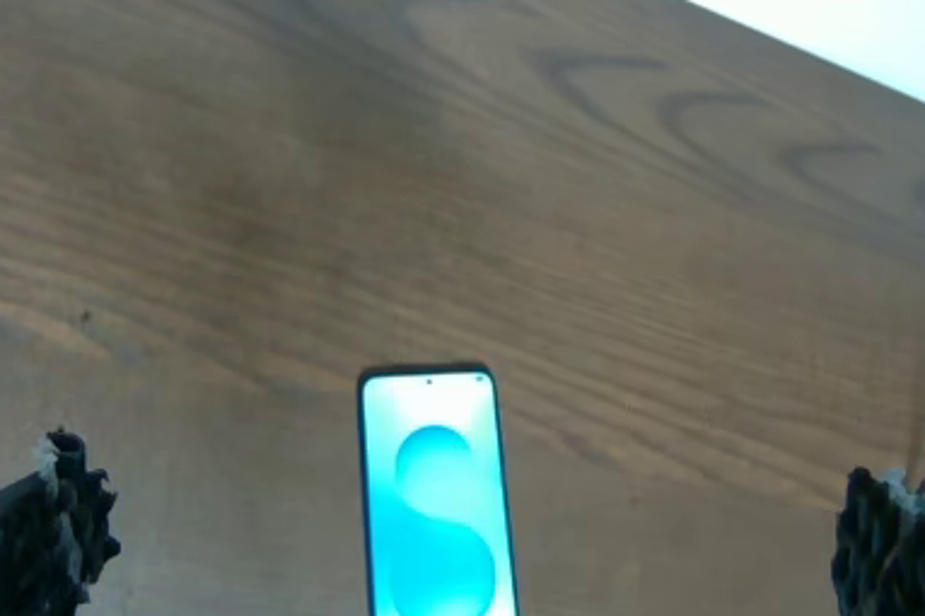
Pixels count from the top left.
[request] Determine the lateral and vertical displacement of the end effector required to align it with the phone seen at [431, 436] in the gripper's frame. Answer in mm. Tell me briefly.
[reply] Move the gripper 24 millimetres left and 195 millimetres down.
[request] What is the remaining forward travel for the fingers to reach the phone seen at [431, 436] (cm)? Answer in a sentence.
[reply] Counting only the direction the gripper points, the phone seen at [431, 436] is ahead of the jaw tips by 25.1 centimetres.
